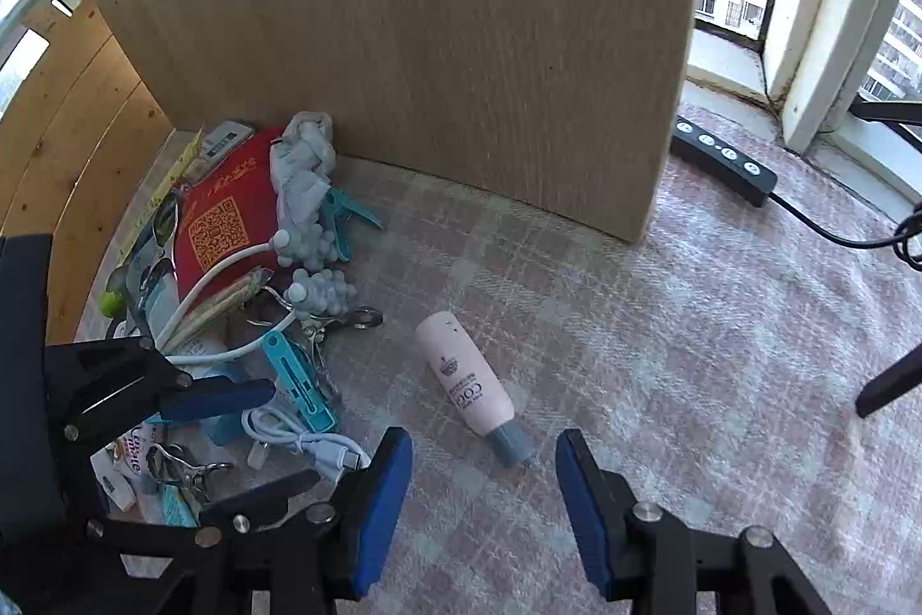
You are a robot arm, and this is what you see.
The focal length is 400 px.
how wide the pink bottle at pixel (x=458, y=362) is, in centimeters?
2.0 cm
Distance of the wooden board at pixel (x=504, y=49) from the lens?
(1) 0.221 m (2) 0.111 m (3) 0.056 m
(2) 0.111 m
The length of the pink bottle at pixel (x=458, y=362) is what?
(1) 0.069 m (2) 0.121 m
(1) 0.069 m
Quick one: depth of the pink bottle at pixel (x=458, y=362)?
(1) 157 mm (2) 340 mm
(1) 157 mm
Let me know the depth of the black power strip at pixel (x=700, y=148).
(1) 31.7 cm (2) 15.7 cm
(2) 15.7 cm
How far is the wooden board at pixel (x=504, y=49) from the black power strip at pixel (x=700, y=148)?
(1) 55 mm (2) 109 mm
(2) 109 mm
